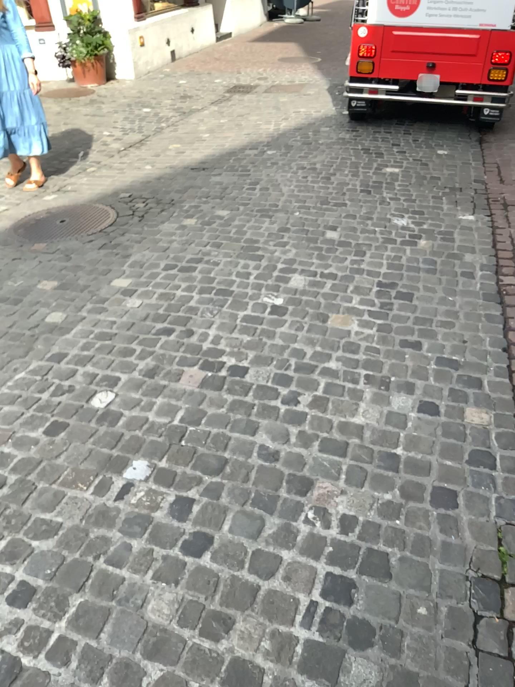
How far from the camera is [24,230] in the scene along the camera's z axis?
3.97 meters

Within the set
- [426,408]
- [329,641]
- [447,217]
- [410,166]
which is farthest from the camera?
[410,166]

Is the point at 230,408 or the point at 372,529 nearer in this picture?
the point at 372,529

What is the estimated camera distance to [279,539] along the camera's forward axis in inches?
68.5

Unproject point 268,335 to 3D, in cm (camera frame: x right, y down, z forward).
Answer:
(6, 0, 269)

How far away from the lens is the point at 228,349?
2.60 metres

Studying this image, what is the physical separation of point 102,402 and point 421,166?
3.63 m

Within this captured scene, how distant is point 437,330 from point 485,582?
1.34 metres

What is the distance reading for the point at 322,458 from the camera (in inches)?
79.8

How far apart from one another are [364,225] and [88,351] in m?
2.04

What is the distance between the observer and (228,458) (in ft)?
6.65

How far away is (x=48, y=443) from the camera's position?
6.91 ft

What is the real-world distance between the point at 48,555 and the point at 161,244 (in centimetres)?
225

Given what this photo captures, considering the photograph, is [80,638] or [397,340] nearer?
[80,638]

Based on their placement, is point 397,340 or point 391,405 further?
point 397,340

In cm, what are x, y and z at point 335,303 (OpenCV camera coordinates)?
(40, -17, 294)

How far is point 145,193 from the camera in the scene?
444cm

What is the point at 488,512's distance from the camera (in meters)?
1.81

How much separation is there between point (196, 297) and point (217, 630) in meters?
1.79

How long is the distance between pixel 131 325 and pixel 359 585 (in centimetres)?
166

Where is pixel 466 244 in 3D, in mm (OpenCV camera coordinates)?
(1293, -564, 3539)

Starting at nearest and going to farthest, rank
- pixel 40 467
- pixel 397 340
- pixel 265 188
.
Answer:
pixel 40 467 < pixel 397 340 < pixel 265 188

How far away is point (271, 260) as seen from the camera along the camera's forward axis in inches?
132
